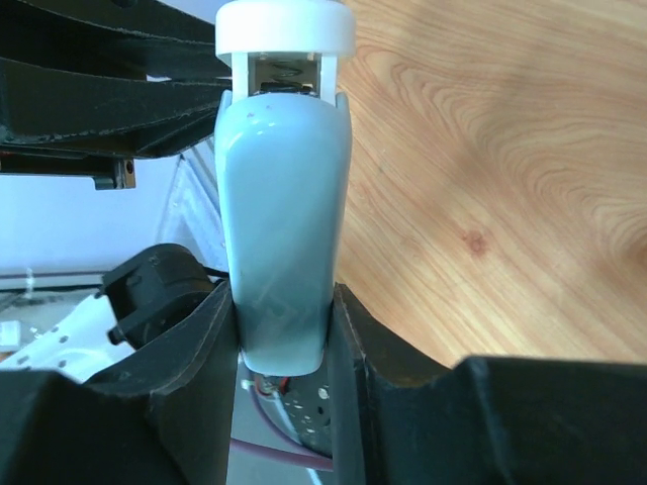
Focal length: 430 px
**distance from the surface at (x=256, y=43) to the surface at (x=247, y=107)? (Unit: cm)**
1.5 cm

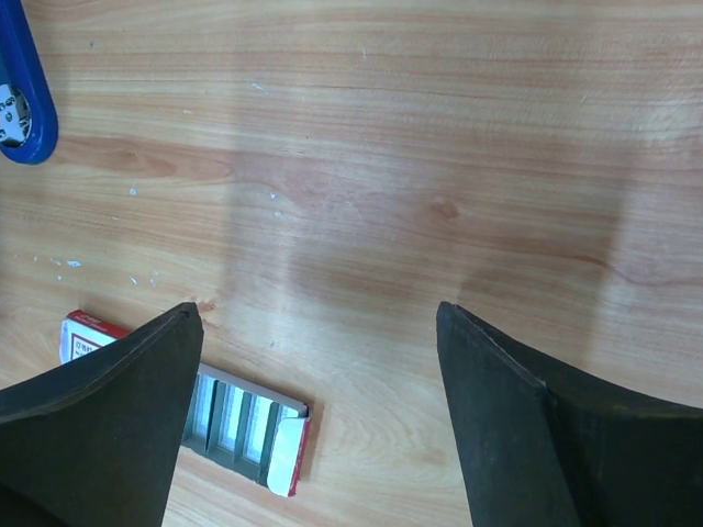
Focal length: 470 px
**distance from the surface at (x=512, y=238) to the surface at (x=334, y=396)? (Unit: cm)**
8.9 cm

